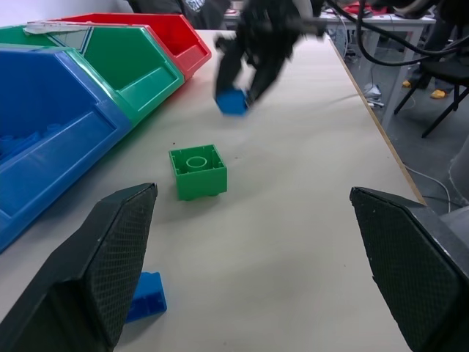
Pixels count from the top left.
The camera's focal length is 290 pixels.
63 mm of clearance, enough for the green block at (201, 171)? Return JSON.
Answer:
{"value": true}
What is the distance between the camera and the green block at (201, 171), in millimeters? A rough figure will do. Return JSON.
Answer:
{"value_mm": 178}
